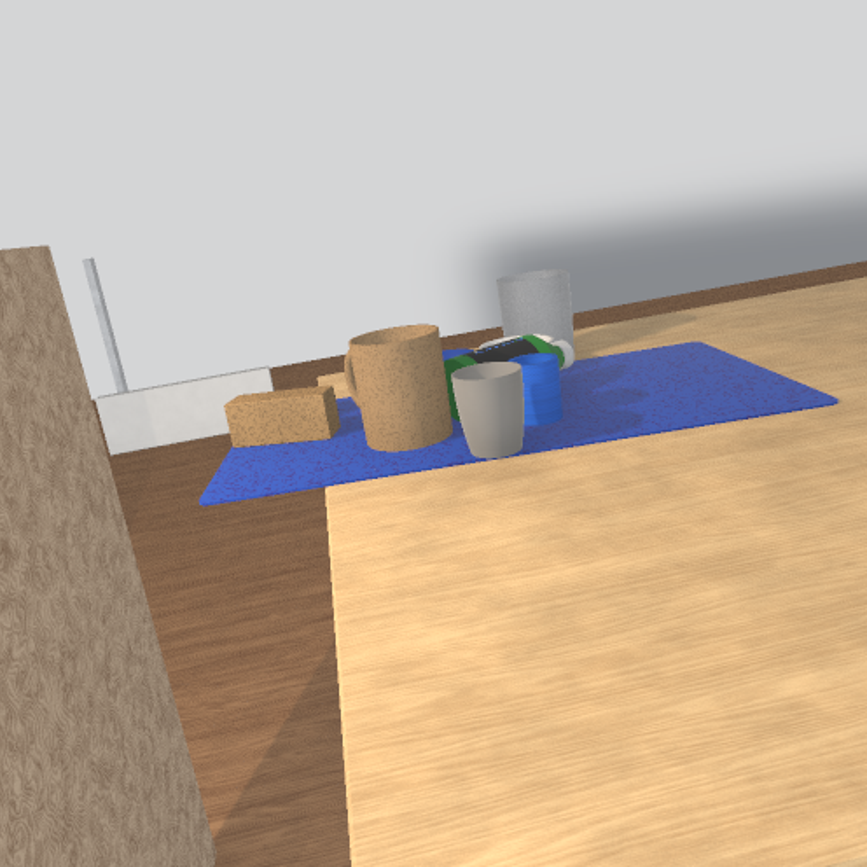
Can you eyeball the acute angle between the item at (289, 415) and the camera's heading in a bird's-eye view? 79 deg
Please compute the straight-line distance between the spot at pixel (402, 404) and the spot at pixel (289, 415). 139 millimetres
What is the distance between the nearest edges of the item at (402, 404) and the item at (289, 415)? 17 millimetres
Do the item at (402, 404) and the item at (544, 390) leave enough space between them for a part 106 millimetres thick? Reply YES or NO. NO
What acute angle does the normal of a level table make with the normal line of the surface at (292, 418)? 90 deg
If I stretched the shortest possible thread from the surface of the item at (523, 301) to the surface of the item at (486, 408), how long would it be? 254 millimetres
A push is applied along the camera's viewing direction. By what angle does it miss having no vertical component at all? 18 deg
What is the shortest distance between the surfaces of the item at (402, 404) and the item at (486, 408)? 32 millimetres
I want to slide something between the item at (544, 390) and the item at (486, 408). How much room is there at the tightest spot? 30 millimetres
